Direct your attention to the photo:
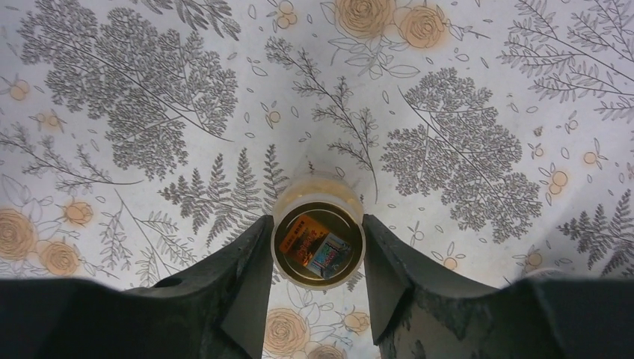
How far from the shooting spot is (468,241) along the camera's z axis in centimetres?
23.1

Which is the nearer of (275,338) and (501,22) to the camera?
(501,22)

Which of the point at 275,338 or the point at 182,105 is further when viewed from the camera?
the point at 275,338

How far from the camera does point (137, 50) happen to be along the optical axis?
0.718 feet

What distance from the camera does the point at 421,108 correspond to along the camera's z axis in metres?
0.220

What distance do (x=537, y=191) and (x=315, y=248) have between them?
0.181 meters

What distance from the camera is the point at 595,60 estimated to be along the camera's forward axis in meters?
0.213

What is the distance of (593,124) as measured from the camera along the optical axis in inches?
8.61

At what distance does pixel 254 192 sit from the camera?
0.230 meters

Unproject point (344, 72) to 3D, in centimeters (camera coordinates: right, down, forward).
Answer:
(1.6, -7.5, 21.8)

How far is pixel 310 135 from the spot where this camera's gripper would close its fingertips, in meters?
0.091

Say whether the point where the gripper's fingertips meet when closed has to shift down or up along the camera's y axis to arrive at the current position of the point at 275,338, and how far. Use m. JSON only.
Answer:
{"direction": "down", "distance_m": 0.099}

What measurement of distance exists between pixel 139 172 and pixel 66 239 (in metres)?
0.078

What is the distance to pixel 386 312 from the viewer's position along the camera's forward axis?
9.4cm

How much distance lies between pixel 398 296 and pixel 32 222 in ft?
0.918

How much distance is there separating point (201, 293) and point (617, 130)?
0.921 feet

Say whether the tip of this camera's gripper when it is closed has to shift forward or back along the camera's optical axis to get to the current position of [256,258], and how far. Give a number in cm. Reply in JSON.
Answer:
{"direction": "back", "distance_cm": 4.3}

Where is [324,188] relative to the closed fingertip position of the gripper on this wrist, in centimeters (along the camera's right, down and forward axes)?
(0.3, -1.6, 1.0)

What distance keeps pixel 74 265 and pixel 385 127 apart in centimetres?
25.1

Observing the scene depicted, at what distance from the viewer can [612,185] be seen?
0.734ft

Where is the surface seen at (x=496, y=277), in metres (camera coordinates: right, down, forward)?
(0.129, 0.069, 0.234)

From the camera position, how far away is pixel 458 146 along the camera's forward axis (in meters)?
0.223

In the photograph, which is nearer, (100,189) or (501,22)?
(501,22)

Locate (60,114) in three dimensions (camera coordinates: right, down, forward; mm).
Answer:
(-183, -49, 226)

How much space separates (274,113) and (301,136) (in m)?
0.024
